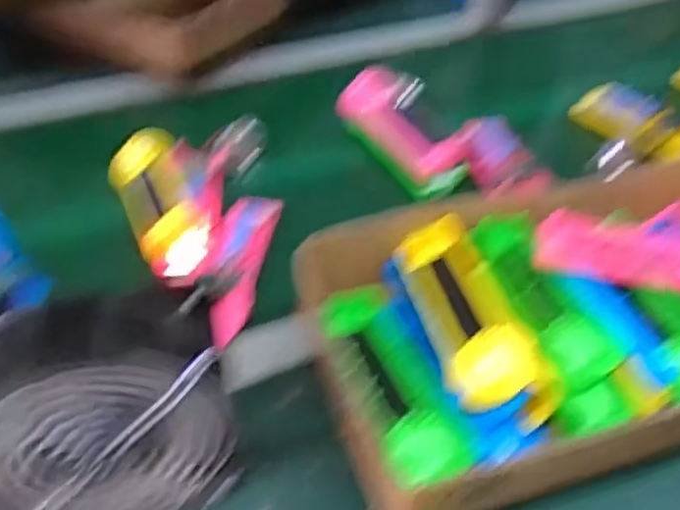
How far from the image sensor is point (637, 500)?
1.440 feet

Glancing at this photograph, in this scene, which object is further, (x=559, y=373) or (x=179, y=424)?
(x=559, y=373)

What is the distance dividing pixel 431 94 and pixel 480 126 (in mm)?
498

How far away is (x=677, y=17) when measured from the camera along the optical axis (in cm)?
113.1

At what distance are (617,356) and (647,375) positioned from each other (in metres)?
0.02

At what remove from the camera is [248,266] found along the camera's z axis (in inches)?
23.01

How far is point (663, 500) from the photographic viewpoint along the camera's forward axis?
43.6 cm

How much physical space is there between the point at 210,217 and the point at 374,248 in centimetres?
17.4

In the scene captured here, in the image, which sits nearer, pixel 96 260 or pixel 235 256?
pixel 235 256

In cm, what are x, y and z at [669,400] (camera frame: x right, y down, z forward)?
(20.8, 9.2, 43.0)

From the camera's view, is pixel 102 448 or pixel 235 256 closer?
pixel 102 448

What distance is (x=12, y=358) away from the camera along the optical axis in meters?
0.34

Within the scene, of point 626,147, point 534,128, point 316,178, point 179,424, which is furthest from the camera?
point 534,128

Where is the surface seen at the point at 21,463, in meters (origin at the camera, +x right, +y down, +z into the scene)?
(-0.161, 0.106, 0.359)

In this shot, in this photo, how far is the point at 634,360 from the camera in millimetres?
458

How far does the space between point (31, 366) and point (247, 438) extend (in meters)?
0.17

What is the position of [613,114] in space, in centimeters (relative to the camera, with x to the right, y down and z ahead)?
(31.6, -16.2, 78.8)

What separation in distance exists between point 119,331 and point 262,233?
261 mm

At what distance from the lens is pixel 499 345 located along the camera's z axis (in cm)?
46.0

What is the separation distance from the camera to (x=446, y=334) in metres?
0.48

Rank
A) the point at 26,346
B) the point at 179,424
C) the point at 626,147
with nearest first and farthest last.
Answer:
1. the point at 26,346
2. the point at 179,424
3. the point at 626,147

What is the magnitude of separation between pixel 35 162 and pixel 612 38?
3.104 feet

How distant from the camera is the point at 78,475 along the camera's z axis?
14.86 inches
